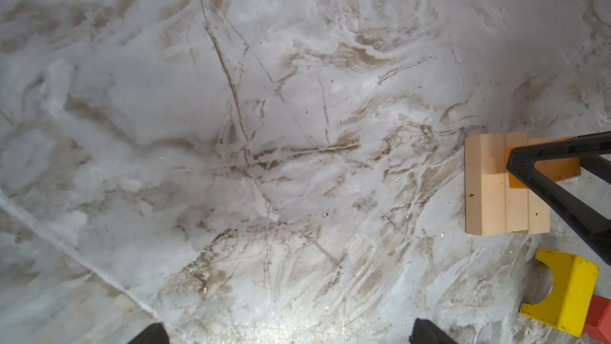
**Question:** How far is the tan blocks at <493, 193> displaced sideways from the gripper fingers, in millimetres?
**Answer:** Right 161 millimetres.

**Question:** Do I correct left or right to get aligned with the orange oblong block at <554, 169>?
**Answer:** Right.

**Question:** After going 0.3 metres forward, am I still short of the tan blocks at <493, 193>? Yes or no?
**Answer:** No.

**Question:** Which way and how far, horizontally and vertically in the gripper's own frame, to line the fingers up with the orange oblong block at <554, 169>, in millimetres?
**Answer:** Right 189 millimetres, then up 24 millimetres.

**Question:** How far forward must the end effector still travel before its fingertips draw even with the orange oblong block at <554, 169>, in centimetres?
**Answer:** 10.4 centimetres.

